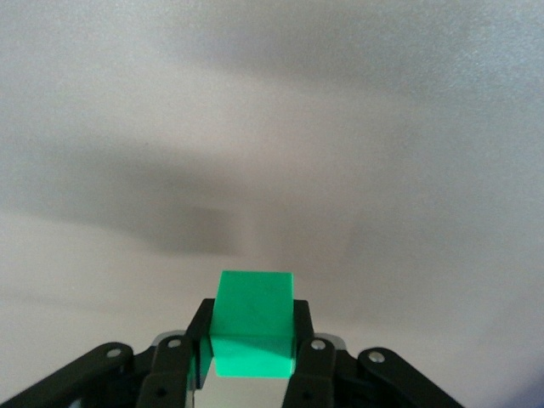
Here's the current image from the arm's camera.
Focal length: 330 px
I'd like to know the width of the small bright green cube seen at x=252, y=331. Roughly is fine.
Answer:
Around 3 cm.
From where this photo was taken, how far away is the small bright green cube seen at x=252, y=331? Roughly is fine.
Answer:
Around 13 cm.
